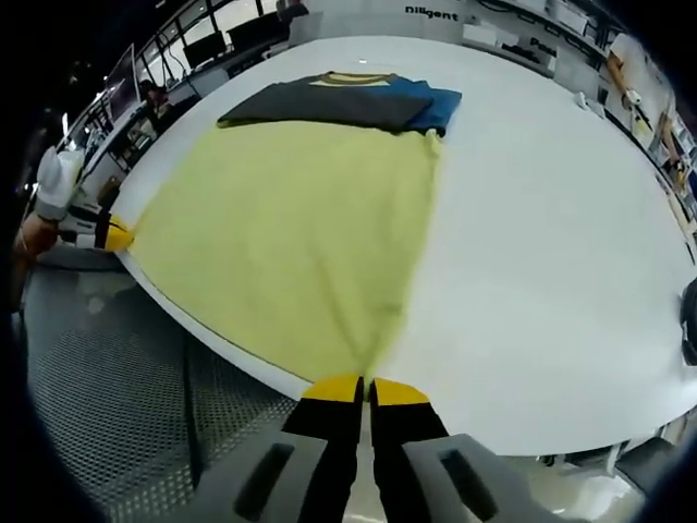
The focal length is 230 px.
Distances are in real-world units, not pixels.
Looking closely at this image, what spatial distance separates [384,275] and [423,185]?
8.4 cm

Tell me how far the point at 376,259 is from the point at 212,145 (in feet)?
0.994

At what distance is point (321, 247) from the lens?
0.155 metres

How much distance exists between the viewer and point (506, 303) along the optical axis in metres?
0.128

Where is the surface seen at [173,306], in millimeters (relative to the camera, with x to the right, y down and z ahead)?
(-165, 30, 150)

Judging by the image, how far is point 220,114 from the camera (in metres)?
0.302

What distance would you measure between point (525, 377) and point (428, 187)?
6.16 inches

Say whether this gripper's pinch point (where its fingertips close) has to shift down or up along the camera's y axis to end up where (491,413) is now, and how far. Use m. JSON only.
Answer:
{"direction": "down", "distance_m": 0.028}

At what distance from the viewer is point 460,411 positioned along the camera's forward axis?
0.105 meters

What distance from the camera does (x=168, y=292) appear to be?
155 mm

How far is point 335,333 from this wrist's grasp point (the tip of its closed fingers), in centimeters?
3.3

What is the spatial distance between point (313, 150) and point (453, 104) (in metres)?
0.193

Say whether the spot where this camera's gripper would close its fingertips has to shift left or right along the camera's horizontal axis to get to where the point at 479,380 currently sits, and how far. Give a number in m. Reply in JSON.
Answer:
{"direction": "right", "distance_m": 0.058}

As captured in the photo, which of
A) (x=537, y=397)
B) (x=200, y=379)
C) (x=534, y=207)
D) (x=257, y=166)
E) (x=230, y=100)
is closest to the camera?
(x=537, y=397)

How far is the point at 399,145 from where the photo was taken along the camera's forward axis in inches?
7.68

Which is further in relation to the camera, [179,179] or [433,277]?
[179,179]

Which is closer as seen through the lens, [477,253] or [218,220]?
[477,253]

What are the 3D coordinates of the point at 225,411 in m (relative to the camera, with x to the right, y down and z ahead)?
(-0.093, 0.095, 0.116)

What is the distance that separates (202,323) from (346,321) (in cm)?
11.5

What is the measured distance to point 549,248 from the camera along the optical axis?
14.0 cm

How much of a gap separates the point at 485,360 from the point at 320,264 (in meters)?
0.121

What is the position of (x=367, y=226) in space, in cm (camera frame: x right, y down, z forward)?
(0.4, -3.3, 15.8)

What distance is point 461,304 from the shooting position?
0.131 meters

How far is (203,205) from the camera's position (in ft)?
0.625

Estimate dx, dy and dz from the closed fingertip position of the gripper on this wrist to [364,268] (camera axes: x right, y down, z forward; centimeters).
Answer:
(-0.9, -5.8, 1.8)

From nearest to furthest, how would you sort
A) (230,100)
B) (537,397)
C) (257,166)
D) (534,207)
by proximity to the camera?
(537,397), (534,207), (257,166), (230,100)

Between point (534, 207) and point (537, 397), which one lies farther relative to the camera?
point (534, 207)
